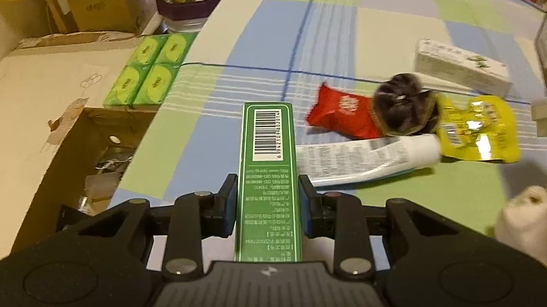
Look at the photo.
Query: In image pixels, stepping by dx = x of the yellow pouch minus x of the red snack packet at (338,114) moves you which way, right or left?
(1) left
(2) right
Result: (2)
Query: After releasing the white tube, which way in the camera image should the wrist move to get to the yellow pouch, right or left?
(1) right
(2) left
Result: (1)
